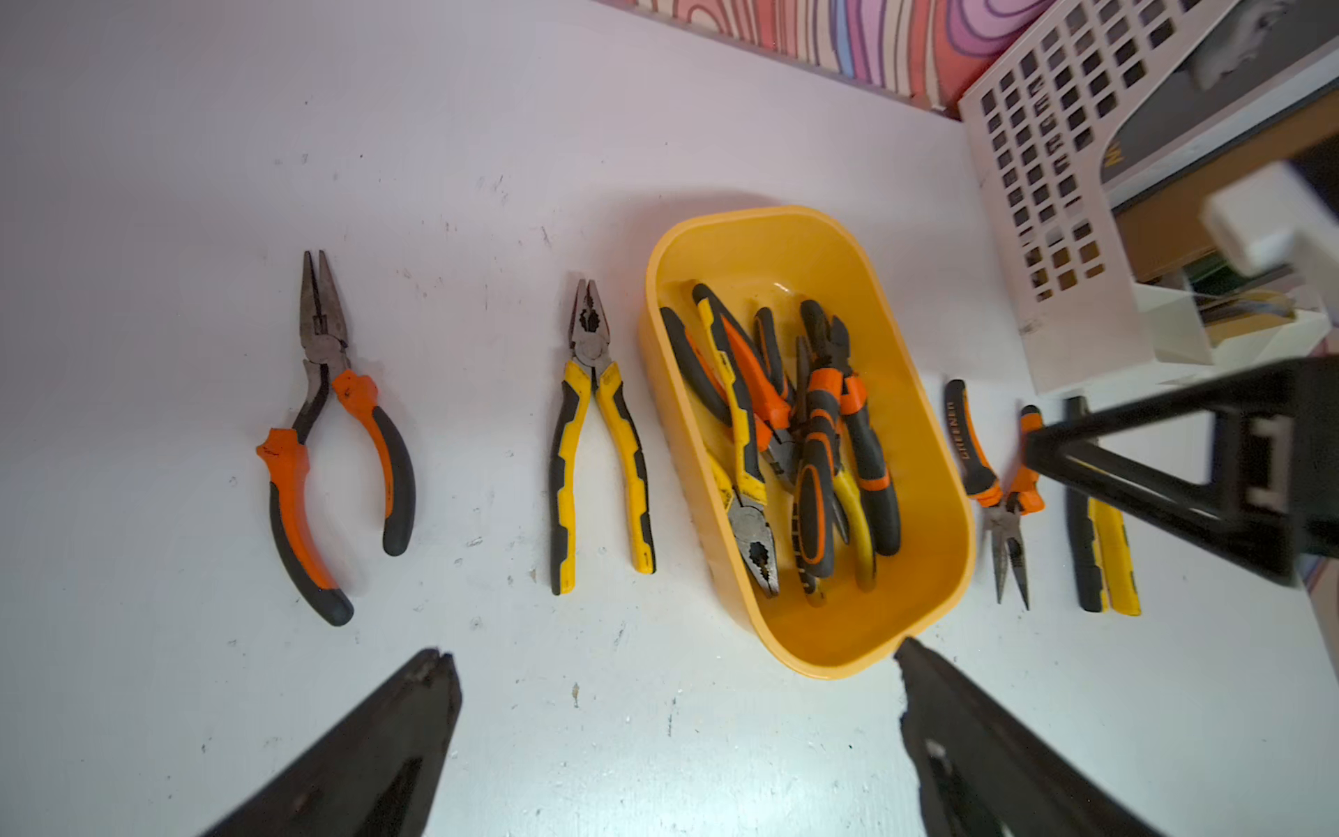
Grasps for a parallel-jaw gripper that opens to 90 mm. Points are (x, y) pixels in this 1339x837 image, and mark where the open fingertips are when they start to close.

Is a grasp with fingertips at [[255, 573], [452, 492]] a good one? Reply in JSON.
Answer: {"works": true}

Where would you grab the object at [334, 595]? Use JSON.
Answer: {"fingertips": [[243, 448], [443, 462]]}

